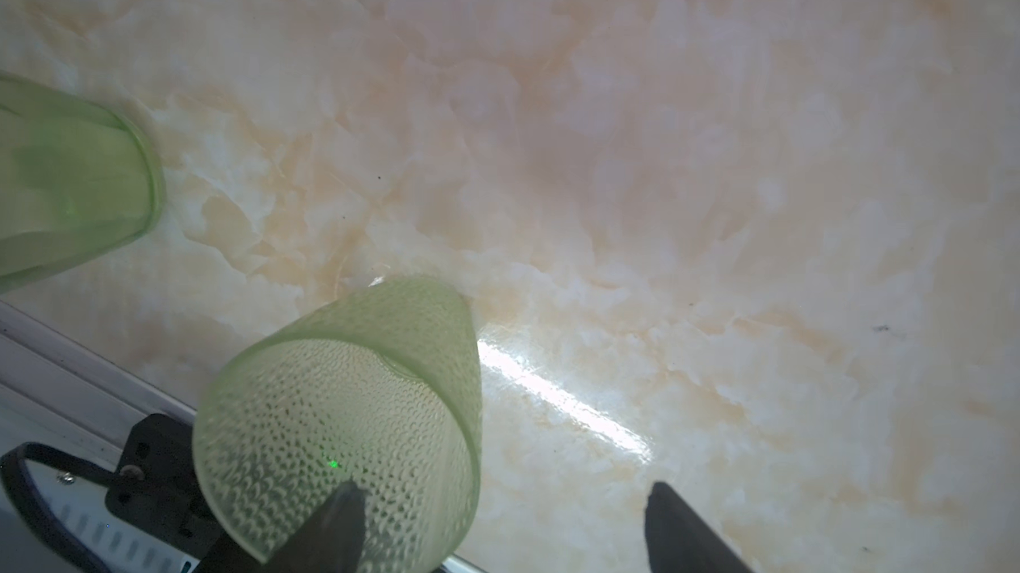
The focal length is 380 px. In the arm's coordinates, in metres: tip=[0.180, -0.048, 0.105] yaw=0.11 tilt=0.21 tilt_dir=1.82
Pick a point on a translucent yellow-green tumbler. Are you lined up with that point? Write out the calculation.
Translucent yellow-green tumbler: pixel (67, 178)
Going straight down, the gripper lands at: (503, 337)
Gap right in the image ~ -0.156 m
Gap up in the image ~ 0.074 m
Image right, in the arm's axes = (cos(yaw), sin(yaw)) = (cos(0.11), sin(0.11)) = (0.994, 0.110)
Image up, in the arm's axes = (-sin(yaw), cos(yaw)) = (-0.110, 0.994)
Move = gap right * image right + gap up * image up = -0.156 * (0.994, 0.110) + 0.074 * (-0.110, 0.994) = (-0.163, 0.056) m
New position = tip + move = (0.180, -0.048) + (-0.163, 0.056) = (0.017, 0.008) m
Length of the move = sqrt((-0.163)**2 + 0.056**2) = 0.172 m
Lined up (within 0.02 m)? 0.172 >= 0.02, so no
